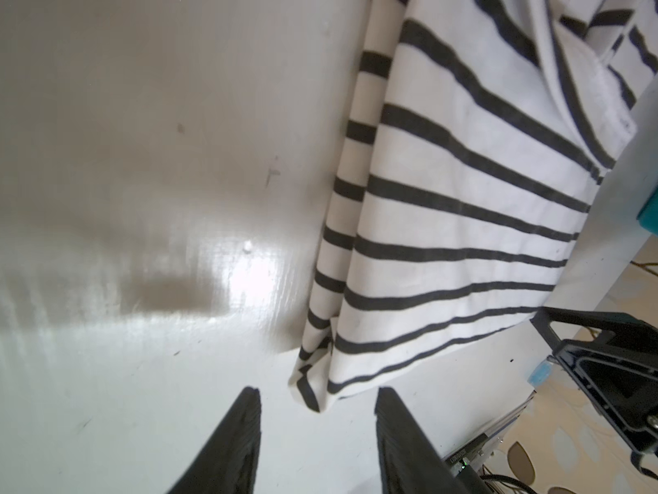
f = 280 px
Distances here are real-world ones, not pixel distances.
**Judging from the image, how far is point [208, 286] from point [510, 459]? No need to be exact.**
Taking depth into account, point [208, 286] and point [510, 459] are 923 millimetres apart.

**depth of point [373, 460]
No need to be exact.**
The z-distance from the camera to point [373, 460] is 282 millimetres.

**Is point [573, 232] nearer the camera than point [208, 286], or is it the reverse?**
In the comparison between point [573, 232] and point [208, 286], the closer to the camera is point [208, 286].

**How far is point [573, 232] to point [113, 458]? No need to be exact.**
The distance from point [573, 232] to point [113, 458] is 295 millimetres.

